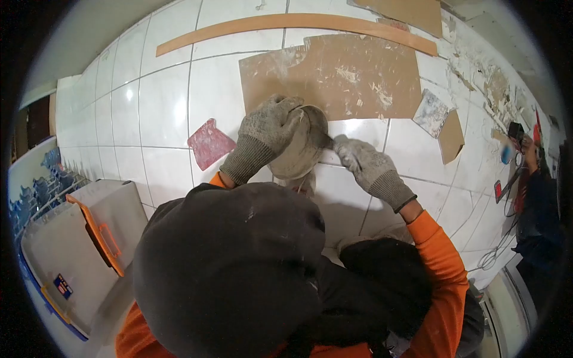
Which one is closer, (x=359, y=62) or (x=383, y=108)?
(x=359, y=62)

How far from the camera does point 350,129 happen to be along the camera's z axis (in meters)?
1.735

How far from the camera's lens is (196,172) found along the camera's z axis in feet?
1.880

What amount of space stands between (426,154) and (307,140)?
1.199 feet

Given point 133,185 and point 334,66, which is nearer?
point 334,66

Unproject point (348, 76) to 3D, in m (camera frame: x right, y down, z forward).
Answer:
(0.142, -0.272, 0.382)

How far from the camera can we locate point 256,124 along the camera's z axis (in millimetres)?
285

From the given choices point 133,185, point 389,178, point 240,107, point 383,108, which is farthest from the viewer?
point 133,185

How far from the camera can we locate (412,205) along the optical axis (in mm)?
301

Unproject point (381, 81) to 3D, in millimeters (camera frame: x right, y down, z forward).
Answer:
(231, -268, 372)

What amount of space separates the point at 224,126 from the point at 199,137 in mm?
102

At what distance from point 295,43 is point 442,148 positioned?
52.1 centimetres

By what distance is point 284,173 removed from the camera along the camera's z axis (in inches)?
17.15

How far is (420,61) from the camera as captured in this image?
32.1 cm

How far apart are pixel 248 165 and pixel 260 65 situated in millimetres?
303

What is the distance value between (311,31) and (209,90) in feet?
1.092

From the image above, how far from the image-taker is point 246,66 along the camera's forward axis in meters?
0.405

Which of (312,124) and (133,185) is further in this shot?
(133,185)

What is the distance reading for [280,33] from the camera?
14.18 inches

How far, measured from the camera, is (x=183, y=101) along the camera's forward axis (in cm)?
47.4

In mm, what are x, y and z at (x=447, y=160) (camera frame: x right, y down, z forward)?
(494, -82, 419)

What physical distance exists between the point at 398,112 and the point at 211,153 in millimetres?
557

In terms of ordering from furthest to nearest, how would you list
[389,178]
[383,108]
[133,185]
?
1. [133,185]
2. [383,108]
3. [389,178]
